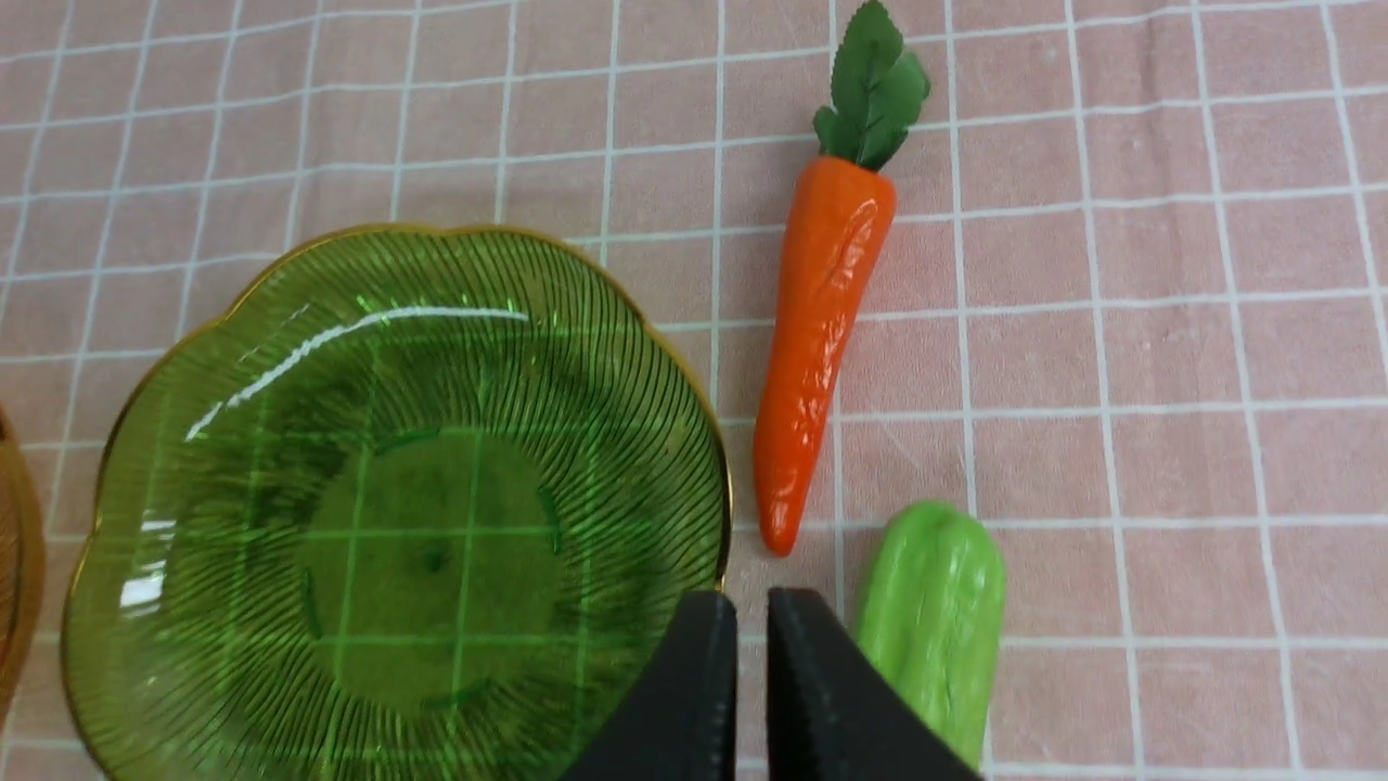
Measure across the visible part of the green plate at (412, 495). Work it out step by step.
Physical span ≈ 21.1 cm
Opposite edges: (98, 503), (729, 503)
Apparent span = 729 - 98 = 631 px
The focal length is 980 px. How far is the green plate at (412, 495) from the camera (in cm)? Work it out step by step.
Distance from the camera = focal length × physical span / apparent span = 980 × 21.1 / 631 = 32.8 cm
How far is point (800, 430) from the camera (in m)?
0.314
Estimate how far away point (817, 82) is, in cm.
36.6
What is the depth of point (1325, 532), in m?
0.303
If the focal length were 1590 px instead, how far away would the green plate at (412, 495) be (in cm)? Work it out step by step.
Distance from the camera = focal length × physical span / apparent span = 1590 × 21.1 / 631 = 53.2 cm
